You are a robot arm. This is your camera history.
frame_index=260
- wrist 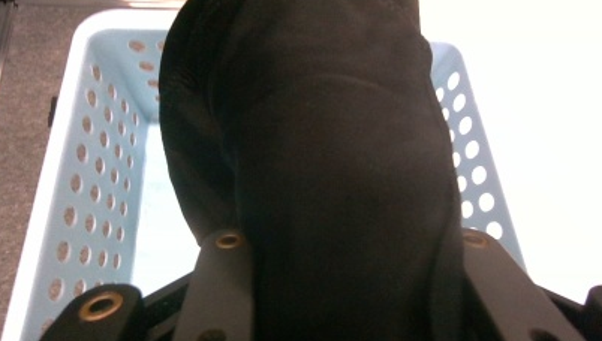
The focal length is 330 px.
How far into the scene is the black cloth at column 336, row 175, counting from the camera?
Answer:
Approx. 6.6 centimetres.
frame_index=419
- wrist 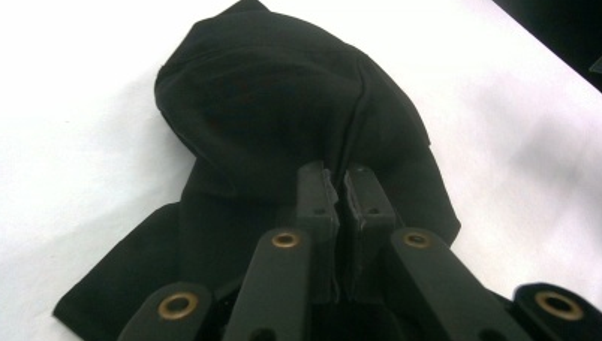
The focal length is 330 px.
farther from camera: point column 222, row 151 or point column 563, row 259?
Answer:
Point column 563, row 259.
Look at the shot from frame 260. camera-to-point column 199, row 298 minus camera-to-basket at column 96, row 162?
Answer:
Approx. -10.4 centimetres.
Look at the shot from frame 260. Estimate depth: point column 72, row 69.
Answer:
Approx. 15.1 centimetres.
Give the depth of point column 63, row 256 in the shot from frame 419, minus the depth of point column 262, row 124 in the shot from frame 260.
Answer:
4.9 centimetres.
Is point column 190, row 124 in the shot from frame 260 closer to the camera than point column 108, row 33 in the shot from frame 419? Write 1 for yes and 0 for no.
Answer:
1
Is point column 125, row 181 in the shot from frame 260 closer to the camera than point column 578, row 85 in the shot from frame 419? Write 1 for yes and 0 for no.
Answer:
1
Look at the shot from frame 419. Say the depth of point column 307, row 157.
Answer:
Approx. 14.9 centimetres.
